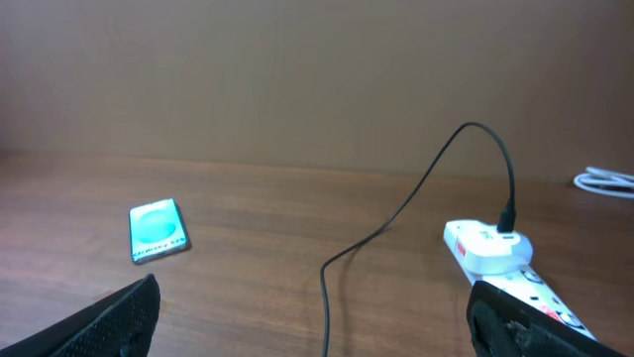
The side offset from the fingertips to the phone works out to 20.8 centimetres to the left.
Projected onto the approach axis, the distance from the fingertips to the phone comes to 28.3 centimetres.
